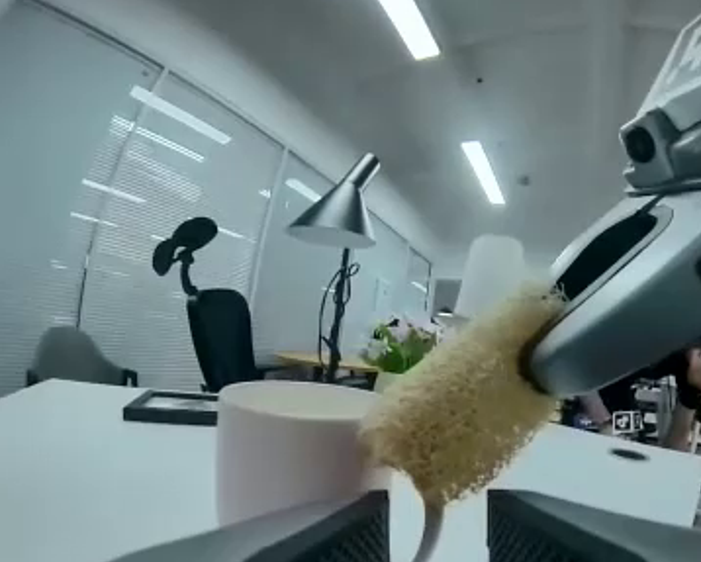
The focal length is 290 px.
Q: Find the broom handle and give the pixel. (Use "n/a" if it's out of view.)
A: n/a
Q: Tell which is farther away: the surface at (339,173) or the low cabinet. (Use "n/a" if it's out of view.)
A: n/a
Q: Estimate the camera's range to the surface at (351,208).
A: 1.6 ft
